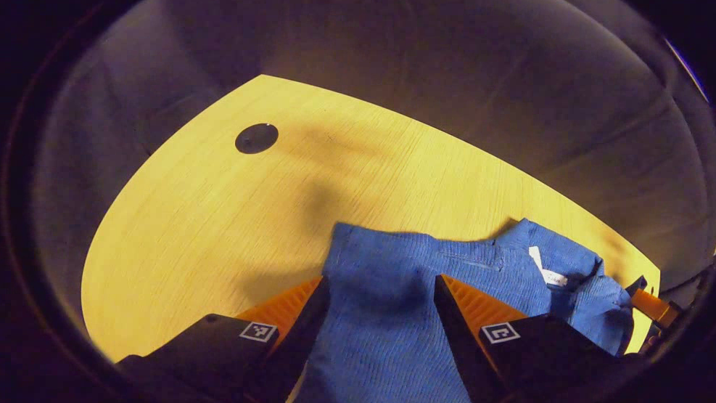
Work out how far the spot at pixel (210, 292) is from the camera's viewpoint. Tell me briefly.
Estimated at 20 cm.
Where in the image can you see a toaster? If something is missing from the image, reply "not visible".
not visible
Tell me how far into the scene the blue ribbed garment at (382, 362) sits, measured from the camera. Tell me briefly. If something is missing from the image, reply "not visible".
Roughly 15 cm.
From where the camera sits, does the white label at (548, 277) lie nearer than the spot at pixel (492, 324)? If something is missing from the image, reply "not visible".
No.
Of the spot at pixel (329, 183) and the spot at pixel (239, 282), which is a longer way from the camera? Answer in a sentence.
The farther one is the spot at pixel (329, 183).
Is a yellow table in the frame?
Yes.
